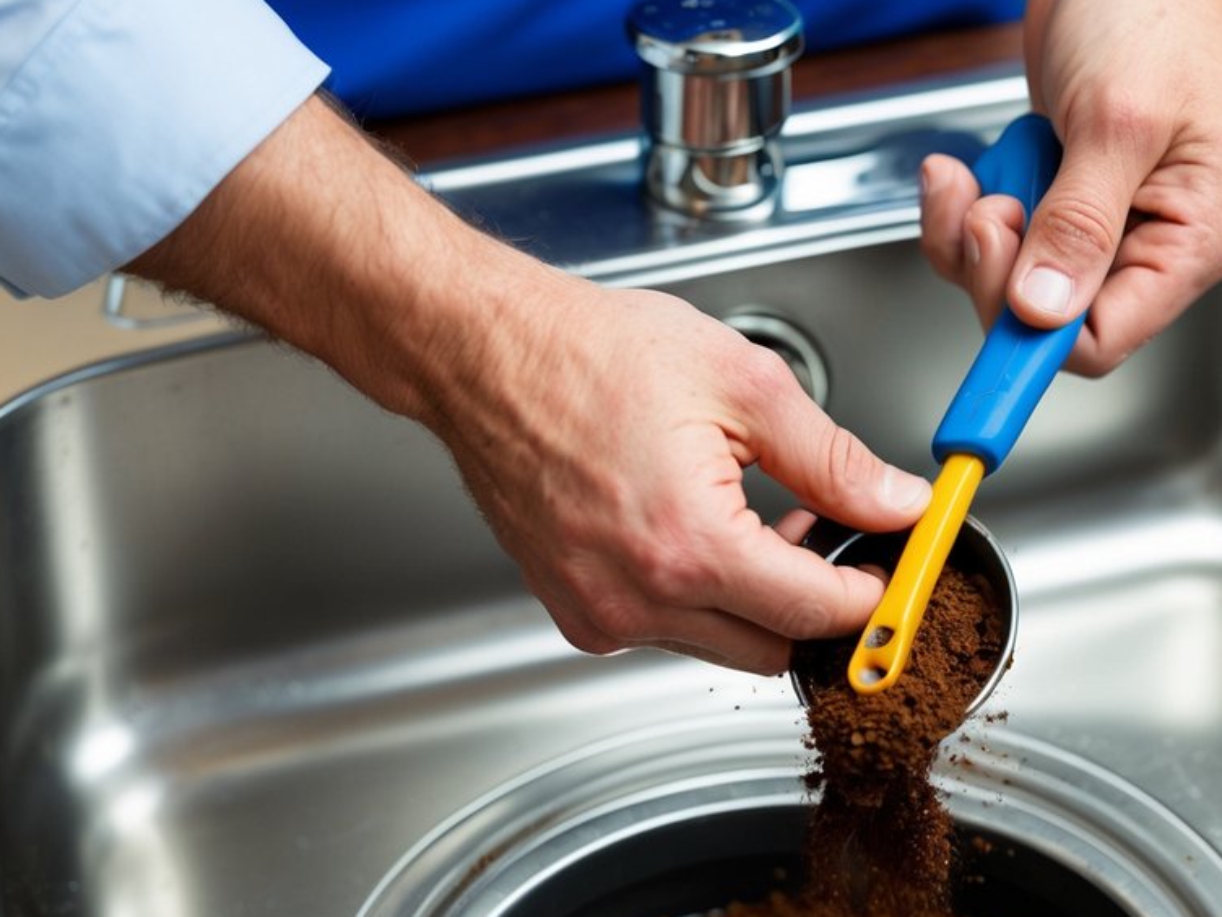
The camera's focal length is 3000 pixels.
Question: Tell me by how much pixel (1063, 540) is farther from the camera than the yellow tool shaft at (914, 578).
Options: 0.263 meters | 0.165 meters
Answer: 0.263 meters

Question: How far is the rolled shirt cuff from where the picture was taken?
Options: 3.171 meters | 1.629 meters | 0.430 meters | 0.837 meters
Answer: 0.837 meters

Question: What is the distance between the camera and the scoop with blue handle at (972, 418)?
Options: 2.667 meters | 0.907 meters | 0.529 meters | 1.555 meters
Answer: 0.907 meters

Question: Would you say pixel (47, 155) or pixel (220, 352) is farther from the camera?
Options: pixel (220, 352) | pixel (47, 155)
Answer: pixel (220, 352)

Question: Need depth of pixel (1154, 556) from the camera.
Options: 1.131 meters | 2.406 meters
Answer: 1.131 meters

